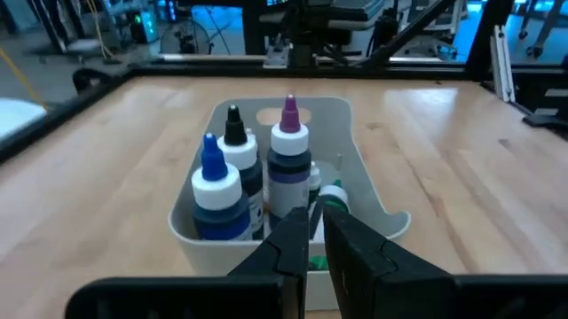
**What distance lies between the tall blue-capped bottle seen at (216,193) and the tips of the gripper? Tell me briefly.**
Distance is 6.6 cm.

